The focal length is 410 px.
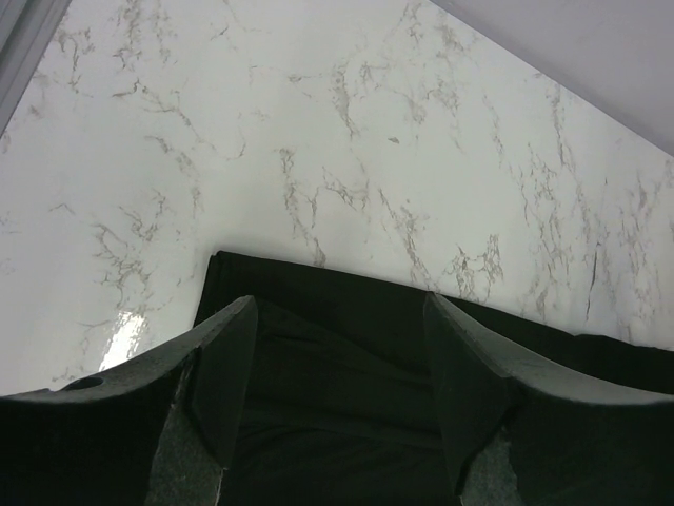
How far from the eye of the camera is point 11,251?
28.5 cm

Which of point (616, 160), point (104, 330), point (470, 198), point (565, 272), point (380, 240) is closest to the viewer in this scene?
point (104, 330)

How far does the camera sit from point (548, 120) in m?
0.491

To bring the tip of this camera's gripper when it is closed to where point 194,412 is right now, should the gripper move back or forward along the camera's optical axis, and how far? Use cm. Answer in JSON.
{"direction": "back", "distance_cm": 6.0}

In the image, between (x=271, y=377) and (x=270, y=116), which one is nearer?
(x=271, y=377)

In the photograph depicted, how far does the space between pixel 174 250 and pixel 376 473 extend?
0.259 metres

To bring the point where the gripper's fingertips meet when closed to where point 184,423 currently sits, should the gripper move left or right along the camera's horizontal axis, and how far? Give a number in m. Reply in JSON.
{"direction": "left", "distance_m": 0.031}

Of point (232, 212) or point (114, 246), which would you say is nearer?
point (114, 246)

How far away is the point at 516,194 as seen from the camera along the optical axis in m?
0.460

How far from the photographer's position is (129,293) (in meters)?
0.309

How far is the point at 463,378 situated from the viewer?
102 mm

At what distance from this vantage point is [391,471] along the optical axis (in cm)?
37.0

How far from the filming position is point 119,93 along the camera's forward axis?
321 mm

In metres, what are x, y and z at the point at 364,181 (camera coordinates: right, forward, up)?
(0.021, 0.392, 0.069)

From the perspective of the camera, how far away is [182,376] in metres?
0.082

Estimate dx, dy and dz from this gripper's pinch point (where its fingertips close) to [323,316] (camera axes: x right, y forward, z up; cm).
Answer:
(-1.5, 21.0, -3.5)

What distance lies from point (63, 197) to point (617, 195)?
0.601m

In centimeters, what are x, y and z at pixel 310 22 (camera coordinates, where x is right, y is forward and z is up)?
(-3.1, 38.7, 21.9)

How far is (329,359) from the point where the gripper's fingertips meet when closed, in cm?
22.2

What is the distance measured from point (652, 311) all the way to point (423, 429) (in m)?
0.363

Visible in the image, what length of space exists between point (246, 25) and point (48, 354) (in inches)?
12.17

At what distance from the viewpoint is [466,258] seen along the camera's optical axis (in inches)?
16.76

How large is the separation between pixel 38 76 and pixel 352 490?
41.2 cm

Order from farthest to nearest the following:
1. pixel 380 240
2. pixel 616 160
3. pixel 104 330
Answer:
pixel 616 160
pixel 380 240
pixel 104 330

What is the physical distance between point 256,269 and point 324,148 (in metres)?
0.129

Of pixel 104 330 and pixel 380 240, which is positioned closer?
pixel 104 330

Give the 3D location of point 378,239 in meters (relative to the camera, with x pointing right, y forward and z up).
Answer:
(0.034, 0.391, 0.014)
